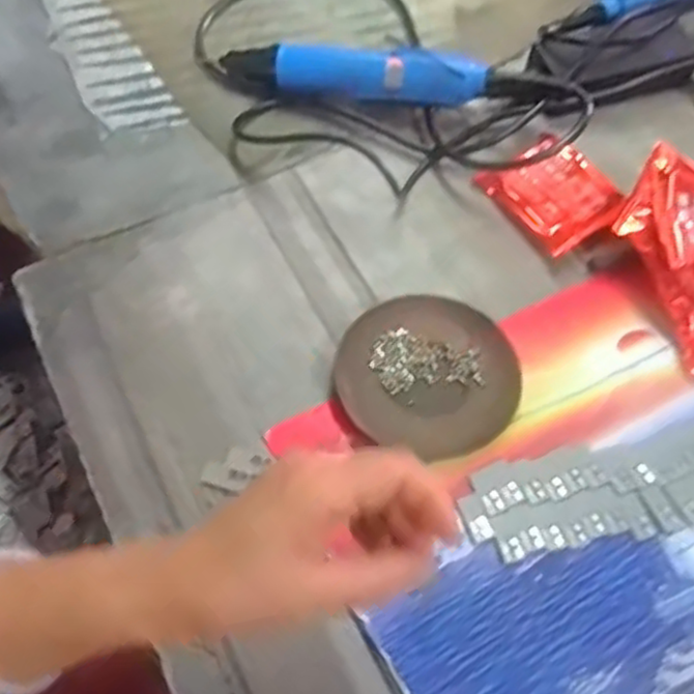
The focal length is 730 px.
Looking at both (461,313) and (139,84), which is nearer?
(461,313)

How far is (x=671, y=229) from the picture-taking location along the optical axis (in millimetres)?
489

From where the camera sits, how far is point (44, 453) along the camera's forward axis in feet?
1.896

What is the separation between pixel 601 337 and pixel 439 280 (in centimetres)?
11.9

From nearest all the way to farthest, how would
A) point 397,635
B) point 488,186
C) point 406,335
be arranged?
point 397,635 < point 406,335 < point 488,186

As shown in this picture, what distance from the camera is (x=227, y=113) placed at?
59.3 centimetres

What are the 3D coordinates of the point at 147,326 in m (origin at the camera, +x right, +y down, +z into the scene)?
(-0.136, -0.014, 0.499)

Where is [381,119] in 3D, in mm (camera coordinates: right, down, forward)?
(28, -186, 598)

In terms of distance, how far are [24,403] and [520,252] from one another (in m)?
0.415

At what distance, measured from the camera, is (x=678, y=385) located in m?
0.491

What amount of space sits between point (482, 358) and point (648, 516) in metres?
0.141

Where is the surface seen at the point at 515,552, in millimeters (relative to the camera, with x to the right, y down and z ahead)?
(100, 122, 432)

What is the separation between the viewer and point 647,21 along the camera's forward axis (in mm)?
621

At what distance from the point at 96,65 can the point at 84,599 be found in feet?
1.573

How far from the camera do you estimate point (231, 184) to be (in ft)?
1.846

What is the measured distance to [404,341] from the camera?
0.492m

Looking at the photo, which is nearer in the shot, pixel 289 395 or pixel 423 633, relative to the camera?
pixel 423 633

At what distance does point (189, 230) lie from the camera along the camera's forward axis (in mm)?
541

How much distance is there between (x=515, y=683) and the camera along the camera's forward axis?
1.306ft

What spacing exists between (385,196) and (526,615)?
0.317 metres

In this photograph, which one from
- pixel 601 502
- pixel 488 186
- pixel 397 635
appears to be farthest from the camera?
pixel 488 186

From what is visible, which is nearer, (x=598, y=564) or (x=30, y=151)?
(x=598, y=564)

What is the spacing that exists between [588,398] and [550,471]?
0.060 m
